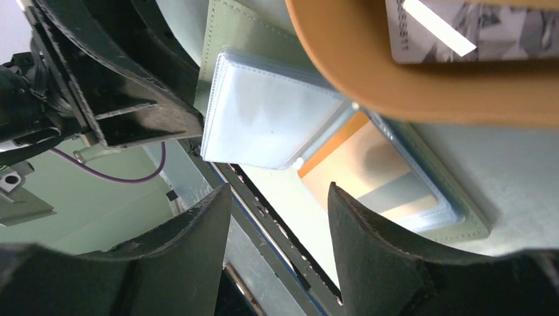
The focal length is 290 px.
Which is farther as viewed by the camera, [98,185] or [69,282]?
[98,185]

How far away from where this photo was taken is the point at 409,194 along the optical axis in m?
0.133

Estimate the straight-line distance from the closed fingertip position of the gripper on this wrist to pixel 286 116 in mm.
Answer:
38

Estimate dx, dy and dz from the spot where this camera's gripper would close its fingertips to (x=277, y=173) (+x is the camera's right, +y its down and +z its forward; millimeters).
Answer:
(-2, -3, 102)

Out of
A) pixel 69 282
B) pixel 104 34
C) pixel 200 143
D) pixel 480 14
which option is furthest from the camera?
pixel 200 143

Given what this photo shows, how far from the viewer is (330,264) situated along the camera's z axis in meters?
0.257

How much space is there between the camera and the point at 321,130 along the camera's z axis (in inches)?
6.20

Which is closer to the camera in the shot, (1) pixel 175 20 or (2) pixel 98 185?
(1) pixel 175 20

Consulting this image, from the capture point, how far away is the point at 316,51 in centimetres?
8.6

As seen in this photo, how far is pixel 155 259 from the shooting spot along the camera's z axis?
0.060m

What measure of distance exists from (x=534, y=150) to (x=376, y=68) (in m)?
0.060

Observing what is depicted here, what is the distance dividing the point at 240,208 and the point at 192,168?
156mm

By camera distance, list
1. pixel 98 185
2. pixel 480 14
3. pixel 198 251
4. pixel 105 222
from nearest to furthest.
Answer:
pixel 480 14 → pixel 198 251 → pixel 98 185 → pixel 105 222

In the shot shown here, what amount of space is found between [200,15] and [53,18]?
9.7cm

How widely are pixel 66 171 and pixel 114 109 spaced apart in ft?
4.300

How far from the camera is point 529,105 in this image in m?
0.058

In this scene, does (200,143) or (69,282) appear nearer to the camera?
(69,282)

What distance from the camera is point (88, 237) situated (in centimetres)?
152.6

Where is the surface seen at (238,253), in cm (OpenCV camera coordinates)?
(-8.2, 17.8, 53.0)

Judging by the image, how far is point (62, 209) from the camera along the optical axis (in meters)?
1.303

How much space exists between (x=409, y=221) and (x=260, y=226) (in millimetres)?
238

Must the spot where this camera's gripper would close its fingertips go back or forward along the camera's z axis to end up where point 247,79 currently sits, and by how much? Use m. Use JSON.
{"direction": "back", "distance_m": 0.025}

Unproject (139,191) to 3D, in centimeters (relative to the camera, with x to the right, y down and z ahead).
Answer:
(-78.6, 18.3, 156.0)

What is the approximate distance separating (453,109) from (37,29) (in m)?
0.227

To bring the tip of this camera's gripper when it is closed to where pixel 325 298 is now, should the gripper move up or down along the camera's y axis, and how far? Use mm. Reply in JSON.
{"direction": "down", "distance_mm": 132}

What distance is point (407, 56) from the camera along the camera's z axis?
0.085 meters

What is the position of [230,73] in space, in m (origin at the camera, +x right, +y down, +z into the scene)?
(-0.022, -0.036, 0.121)
